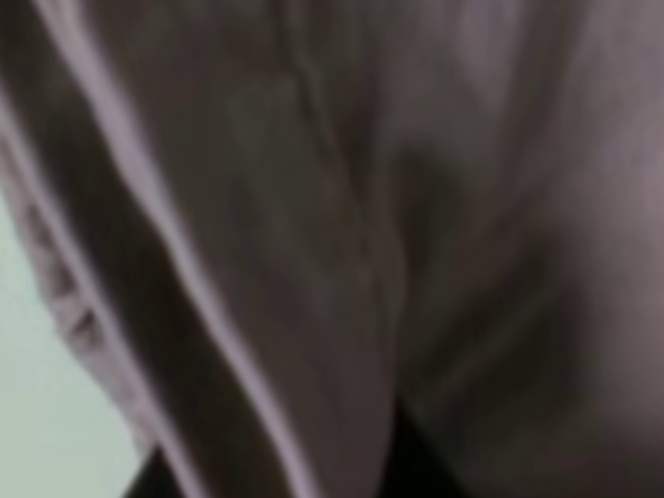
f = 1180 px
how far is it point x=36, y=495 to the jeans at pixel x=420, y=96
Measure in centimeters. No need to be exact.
around 13 centimetres
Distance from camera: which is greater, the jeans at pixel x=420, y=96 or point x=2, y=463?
point x=2, y=463
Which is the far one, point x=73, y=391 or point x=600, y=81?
point x=73, y=391
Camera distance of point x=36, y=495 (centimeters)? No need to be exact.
around 24 centimetres
